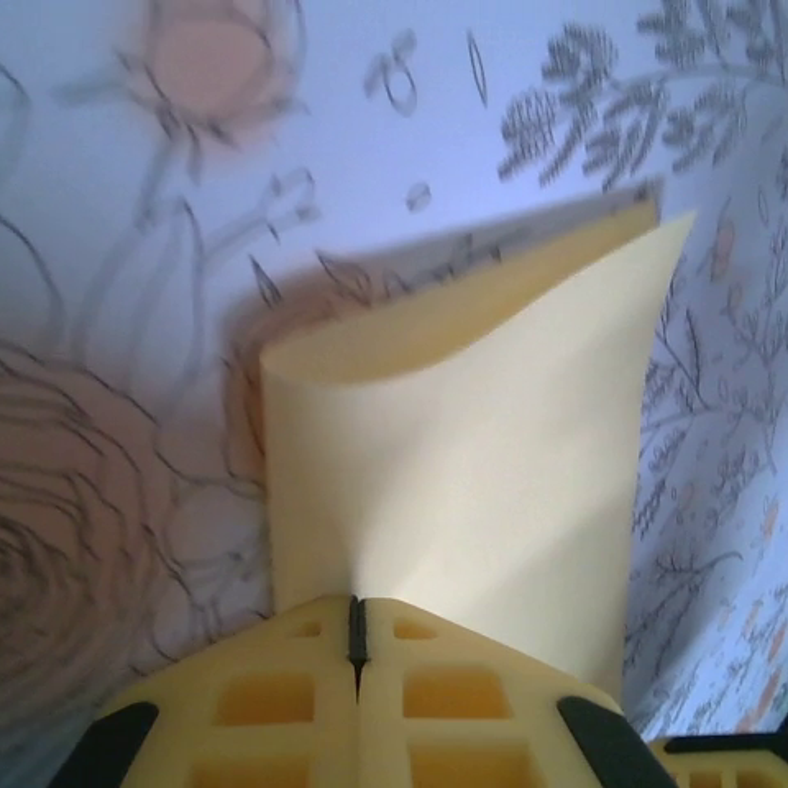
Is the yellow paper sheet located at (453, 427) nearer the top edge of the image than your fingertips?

Yes.

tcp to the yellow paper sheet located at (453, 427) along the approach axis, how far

Around 0.018 meters forward.

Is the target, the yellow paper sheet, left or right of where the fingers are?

Right, no doubt.

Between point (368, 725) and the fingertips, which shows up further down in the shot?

Point (368, 725) is further down in the shot.

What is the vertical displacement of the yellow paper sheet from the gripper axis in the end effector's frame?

The yellow paper sheet is 0.024 meters up.

